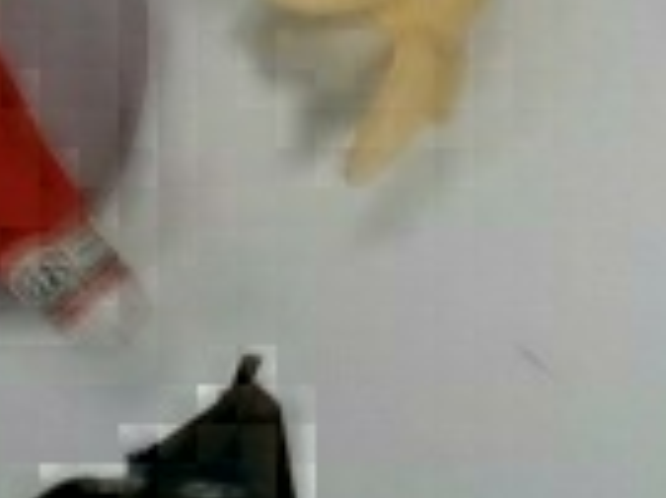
How far does the white tabletop seen at x=614, y=214 lie from the point of view of this shot (centimetres)?
about 56.9 cm
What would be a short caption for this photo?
Blurry close-up of red, yellow and black objects
If I'm looking through this camera, how far away is the spot at pixel x=540, y=76 (centimetres)?
about 56.4 cm
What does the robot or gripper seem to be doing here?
Possibly reaching toward objects to pick one up
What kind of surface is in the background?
A plain, pale grey or white surface
